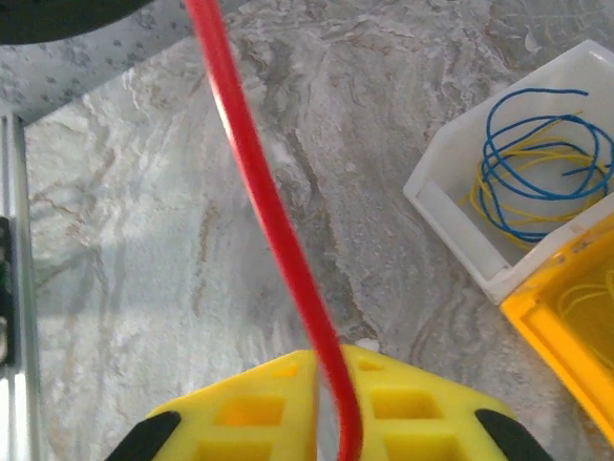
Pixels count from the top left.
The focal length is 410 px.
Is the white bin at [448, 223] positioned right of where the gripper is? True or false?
True.

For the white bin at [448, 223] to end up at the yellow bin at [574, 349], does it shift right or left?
Right.

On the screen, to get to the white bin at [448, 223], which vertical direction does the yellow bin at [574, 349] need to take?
Up.

